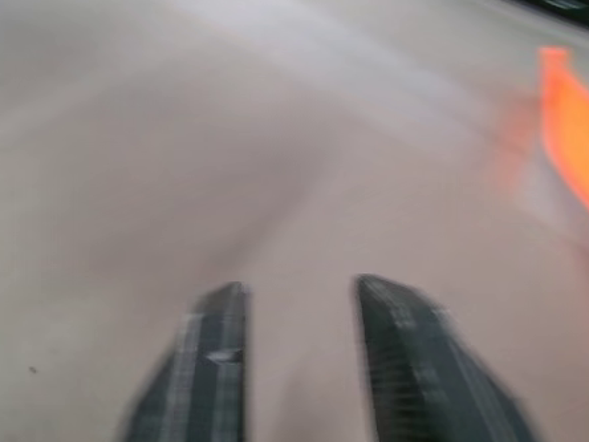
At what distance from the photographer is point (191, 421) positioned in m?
0.061

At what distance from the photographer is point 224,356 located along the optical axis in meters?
0.071

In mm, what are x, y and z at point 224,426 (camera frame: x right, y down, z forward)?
(-8, 25, 61)

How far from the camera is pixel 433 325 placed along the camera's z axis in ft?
0.253

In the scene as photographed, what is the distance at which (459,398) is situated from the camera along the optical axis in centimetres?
6.6

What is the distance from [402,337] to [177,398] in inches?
1.27

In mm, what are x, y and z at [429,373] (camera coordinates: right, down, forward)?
(17, 20, 69)

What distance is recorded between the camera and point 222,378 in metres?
0.067

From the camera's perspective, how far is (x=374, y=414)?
86mm

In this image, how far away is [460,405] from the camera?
65mm

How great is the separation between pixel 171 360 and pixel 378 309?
34mm

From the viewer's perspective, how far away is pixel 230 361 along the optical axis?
0.070 meters

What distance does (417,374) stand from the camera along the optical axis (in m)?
0.069

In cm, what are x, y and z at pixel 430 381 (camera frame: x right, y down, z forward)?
(1.7, 2.1, 6.8)
